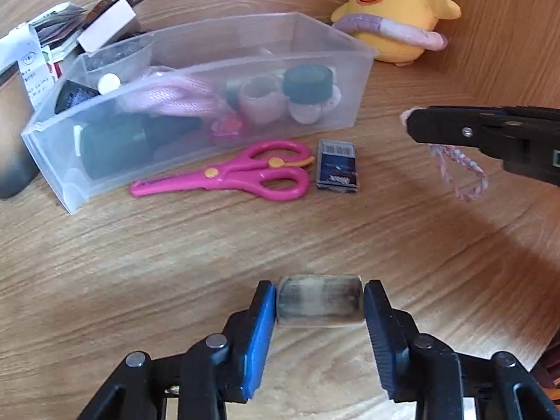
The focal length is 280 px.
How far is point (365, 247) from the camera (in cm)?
16.2
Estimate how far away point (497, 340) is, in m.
0.130
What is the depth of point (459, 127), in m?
0.120
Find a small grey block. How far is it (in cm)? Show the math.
Pixel: (319, 301)
Opposite edges: (320, 274), (320, 327)
Span in the image = 327 - 274 = 53 px
Actual span: about 2.4 cm
Depth = focal length * actual span / span in the image = 280 * 2.4 / 53 = 12.7 cm
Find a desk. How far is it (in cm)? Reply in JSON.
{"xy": [185, 251], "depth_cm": 14.6}
